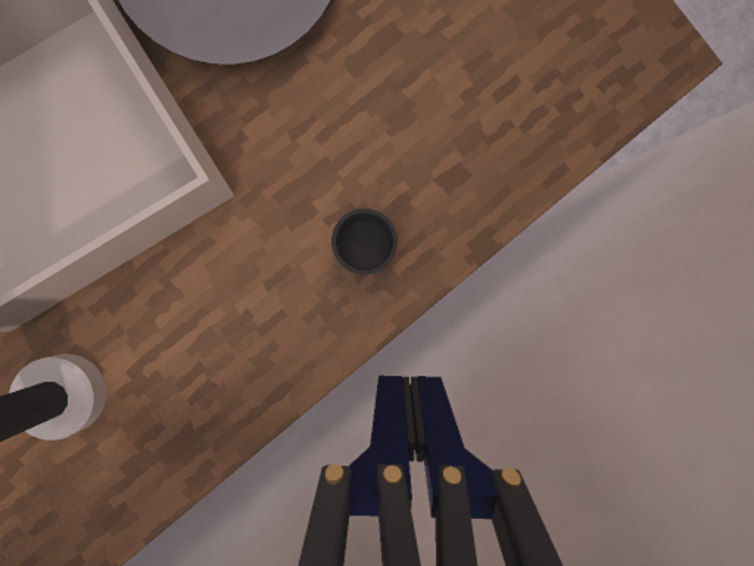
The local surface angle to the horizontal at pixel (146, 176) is 0 deg.
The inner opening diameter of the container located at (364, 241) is 6.2 cm.
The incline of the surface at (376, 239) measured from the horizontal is 0 deg.
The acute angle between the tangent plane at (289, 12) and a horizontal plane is 18 deg.
